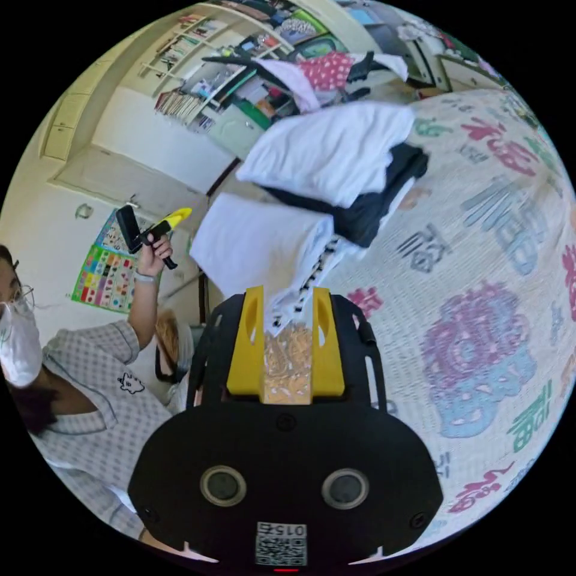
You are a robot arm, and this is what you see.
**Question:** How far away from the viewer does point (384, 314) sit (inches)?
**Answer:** That's 7.5in.

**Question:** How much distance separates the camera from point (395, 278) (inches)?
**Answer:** Looks like 7.5in.

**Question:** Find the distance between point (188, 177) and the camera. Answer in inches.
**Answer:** Roughly 68.1in.

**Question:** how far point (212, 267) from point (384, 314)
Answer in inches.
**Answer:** Roughly 11.3in.

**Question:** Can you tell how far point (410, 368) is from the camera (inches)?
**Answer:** I'd estimate 6.1in.

